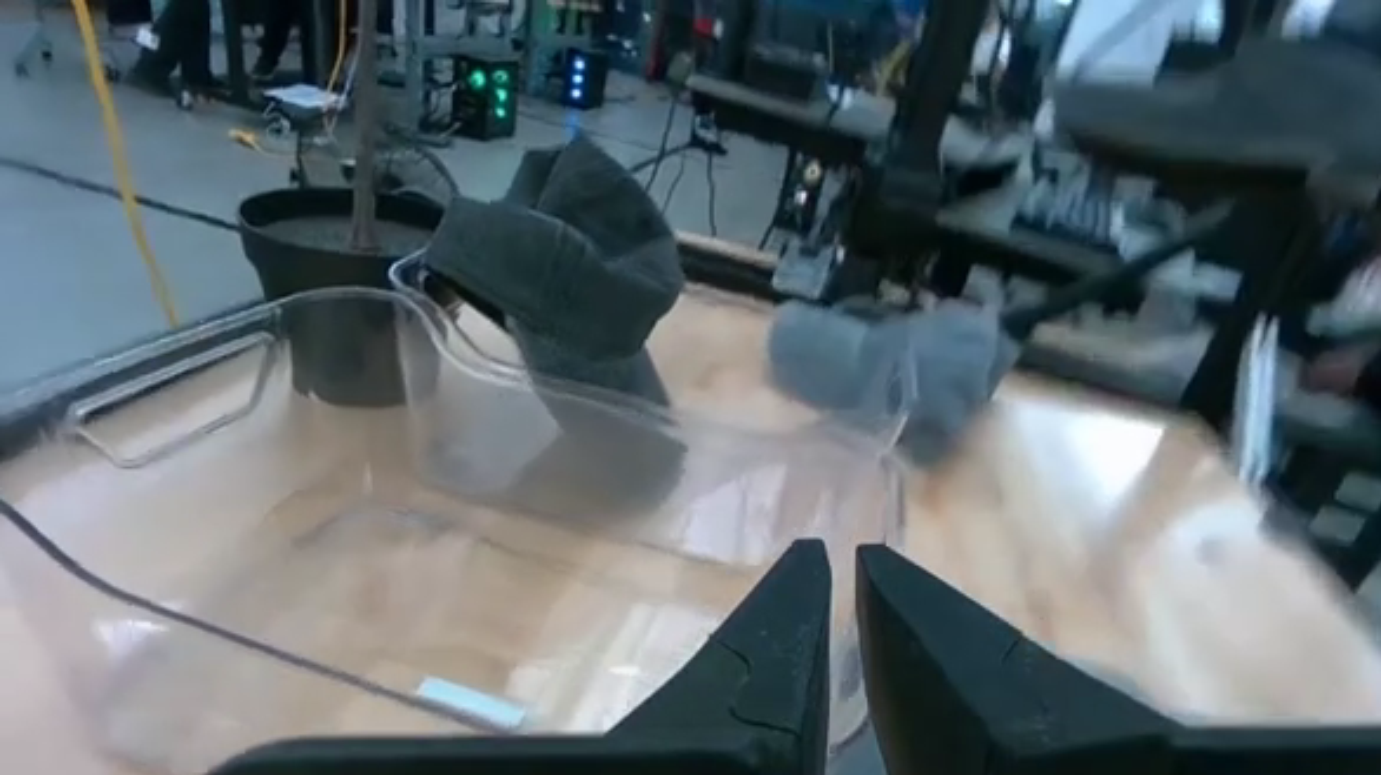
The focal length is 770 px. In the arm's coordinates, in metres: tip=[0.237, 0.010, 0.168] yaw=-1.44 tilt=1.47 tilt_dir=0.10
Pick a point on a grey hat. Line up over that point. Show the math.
Grey hat: at (562, 255)
Spot straight below the gripper: below the image
Offset right in the image: about -0.090 m
Offset up in the image: about 0.239 m
Image right, in the arm's axes = (cos(yaw), sin(yaw)) = (cos(-1.44), sin(-1.44)) = (0.130, -0.991)
Image up, in the arm's axes = (-sin(yaw), cos(yaw)) = (0.991, 0.130)
Move = offset right * image right + offset up * image up = -0.090 * (0.130, -0.991) + 0.239 * (0.991, 0.130) = (0.225, 0.120) m
Target = tip + move = (0.237, 0.010) + (0.225, 0.120) = (0.462, 0.130) m
Distance to move = sqrt(0.225^2 + 0.120^2) = 0.255 m
Lined up already (within 0.02 m)? 0.255 >= 0.02, so no
